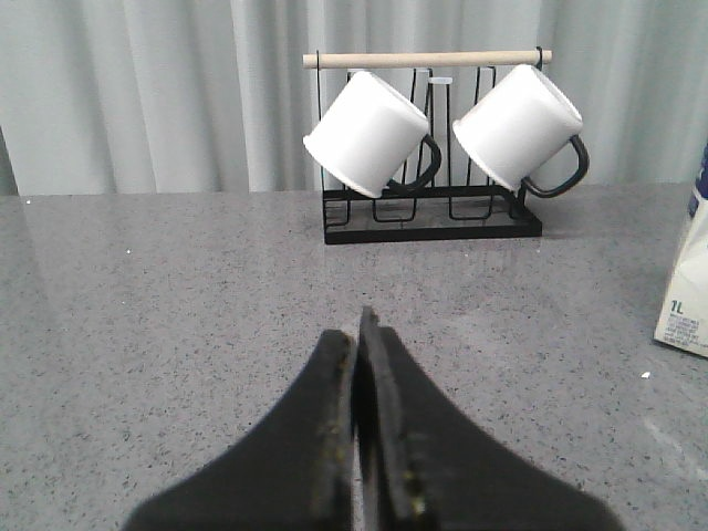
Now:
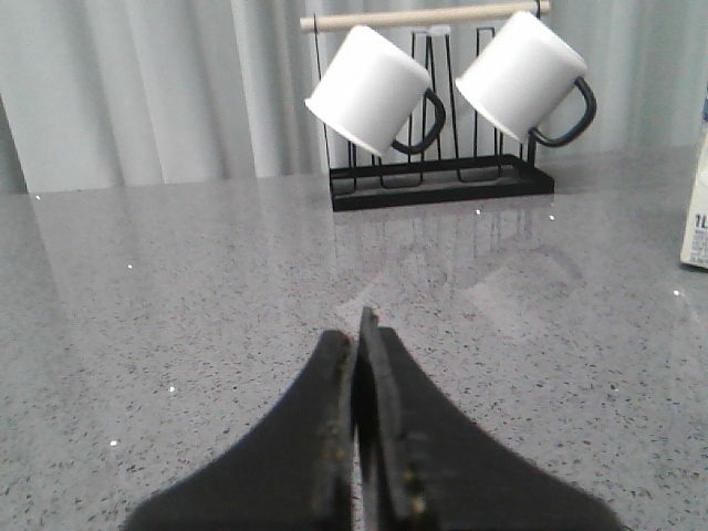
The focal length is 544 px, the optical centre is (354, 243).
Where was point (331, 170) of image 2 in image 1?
[325, 192]
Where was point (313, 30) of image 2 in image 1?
[315, 67]
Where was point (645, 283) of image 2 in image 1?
[619, 363]
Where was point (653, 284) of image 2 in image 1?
[626, 365]
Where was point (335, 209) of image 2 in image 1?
[327, 241]
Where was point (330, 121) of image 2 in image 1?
[327, 164]
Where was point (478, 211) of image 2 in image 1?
[466, 254]
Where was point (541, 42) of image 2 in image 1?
[539, 101]
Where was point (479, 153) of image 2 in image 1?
[472, 182]
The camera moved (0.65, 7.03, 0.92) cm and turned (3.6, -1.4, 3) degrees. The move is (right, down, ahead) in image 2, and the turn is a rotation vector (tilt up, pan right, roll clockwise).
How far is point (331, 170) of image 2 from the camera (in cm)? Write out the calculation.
Same point in image 1: (325, 192)
Lens distortion: small
With the camera's turn undone = (325, 192) rotated by (-3.6, 1.4, -3) degrees = (337, 228)
Parallax in y = 228 - 170 = 58 px
Pixels from centre = 228 - 243 = -15 px
Depth = (focal length * move down - pixels from centre * move ahead) / parallax = (544 * 7.03 - (-15) * 0.92) / 58 = (3824.32 - (-13.8)) / 58 = 3838.12 / 58 = 66.2 cm
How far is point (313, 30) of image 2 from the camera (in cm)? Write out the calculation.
Same point in image 1: (315, 67)
Lens distortion: small
With the camera's turn undone = (315, 67) rotated by (-3.6, 1.4, -3) degrees = (321, 106)
Parallax in y = 106 - 30 = 76 px
Pixels from centre = 106 - 243 = -137 px
Depth = (focal length * move down - pixels from centre * move ahead) / parallax = (544 * 7.03 - (-137) * 0.92) / 76 = (3824.32 - (-126.04)) / 76 = 3950.36 / 76 = 52.0 cm
